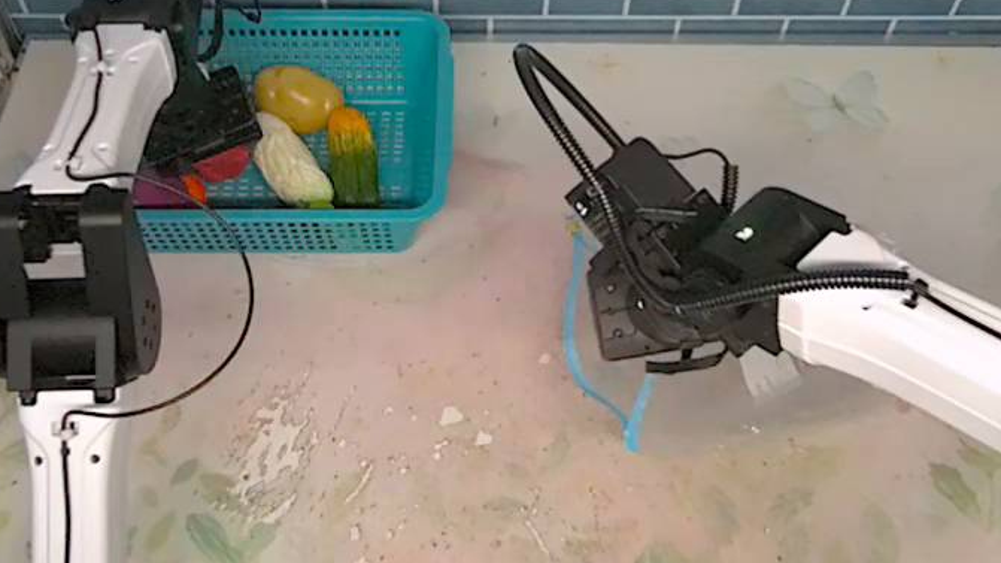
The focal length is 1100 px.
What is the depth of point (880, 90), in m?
1.211
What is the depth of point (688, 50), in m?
1.243
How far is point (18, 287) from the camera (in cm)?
65.7
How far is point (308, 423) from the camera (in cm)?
94.5
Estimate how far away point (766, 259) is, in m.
0.589
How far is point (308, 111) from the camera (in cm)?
110.9
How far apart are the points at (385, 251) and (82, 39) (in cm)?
36.2
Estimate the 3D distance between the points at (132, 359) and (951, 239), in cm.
78.1
